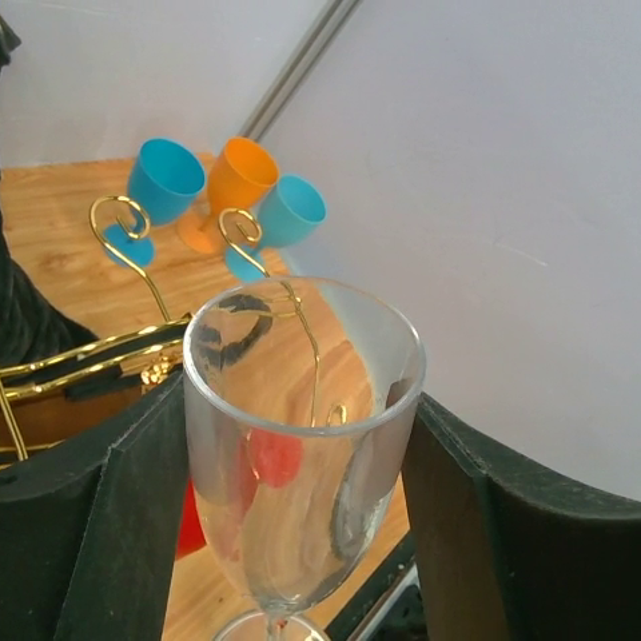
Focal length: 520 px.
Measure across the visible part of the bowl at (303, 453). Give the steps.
Actual span ≈ 8.7 cm
Edge pixels: (300, 278), (314, 605)
Span in pixels = √((314 - 300)² + (605 - 278)²) = 327 px
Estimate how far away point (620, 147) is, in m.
0.598
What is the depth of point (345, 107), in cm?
80.6
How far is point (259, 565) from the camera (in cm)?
12.6
